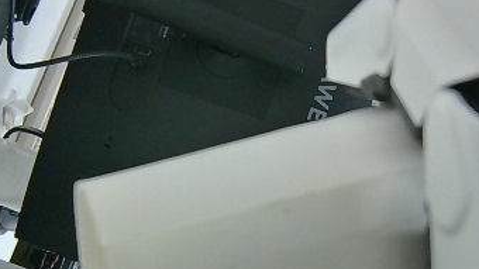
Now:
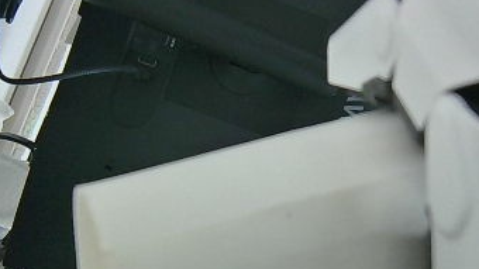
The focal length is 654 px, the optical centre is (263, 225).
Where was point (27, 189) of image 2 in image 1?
[36, 168]
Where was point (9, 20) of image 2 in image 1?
[25, 22]
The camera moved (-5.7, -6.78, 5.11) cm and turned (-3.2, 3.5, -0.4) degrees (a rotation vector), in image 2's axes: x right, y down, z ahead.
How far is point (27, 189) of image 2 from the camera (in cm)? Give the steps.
Match in image 1: (36, 168)
Lens distortion: small
Corrected for the turn = (36, 168) rotated by (3.2, -3.5, 0.4) degrees = (-11, 127)
Disparity in y = 127 − 189 = -62 px
Pixels from centre = 127 − 225 = -98 px
Depth = (focal length × move down − pixels from centre × move ahead) / disparity = (654 × (-6.78) − (-98) × 5.11) / (-62) = (-4434.12 − (-500.78)) / (-62) = -3933.34 / (-62) = 63.4 cm
